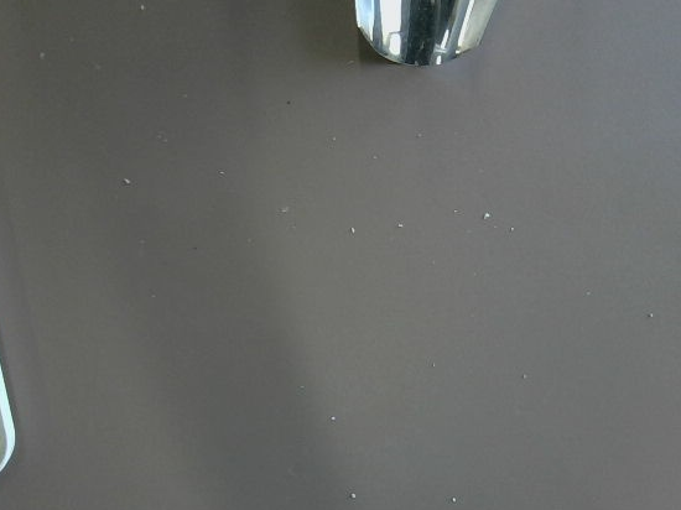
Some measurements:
Question: Give the 3D distance separating point column 187, row 110 and point column 321, row 318.
Answer: The distance is about 14.7 cm.

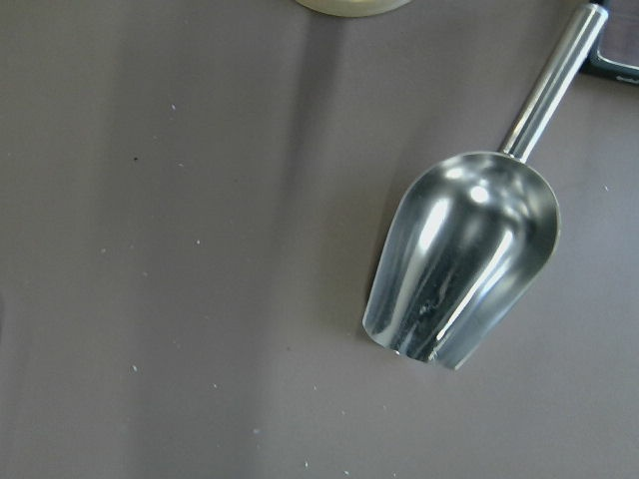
Question: Give the 3D distance separating point column 430, row 183 and point column 19, row 356.
Answer: The distance is about 30.1 cm.

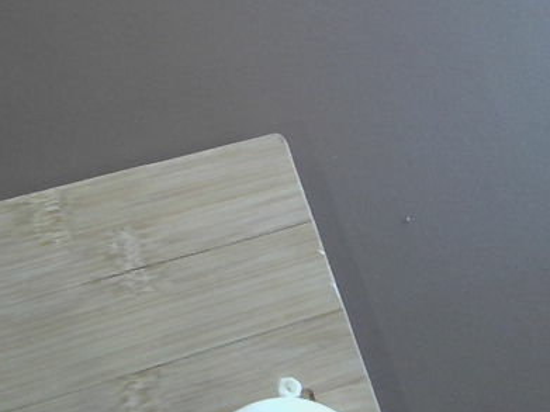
Question: Give the 3D distance separating point column 213, row 339 and point column 173, row 222.
Answer: The distance is about 4.1 cm.

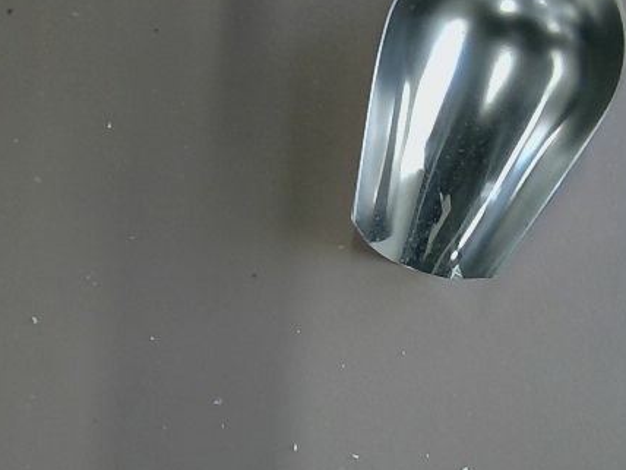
Question: Give the 3D distance separating point column 88, row 66 and point column 104, row 262.
Answer: The distance is about 9.2 cm.

